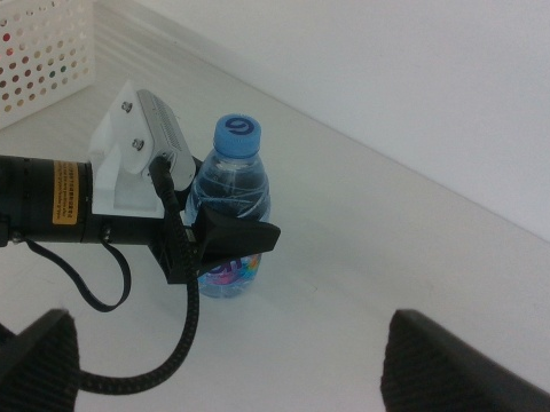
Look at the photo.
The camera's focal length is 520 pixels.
- How far does the hand need to go straight ahead to be even with the blue cap @ column 236, row 127 in cm? Tell me briefly.
- The blue cap @ column 236, row 127: 22.9 centimeters.
- Give the horizontal offset in the image from the fingertips to the blue cap @ column 236, row 127. [cm] Answer in a sentence.
- I'd say 1.1 centimeters to the right.
- From the tips of the fingers, how far is it to the bottle @ column 232, row 181 in cm? Tell me briefly.
- Approximately 22.9 centimeters.
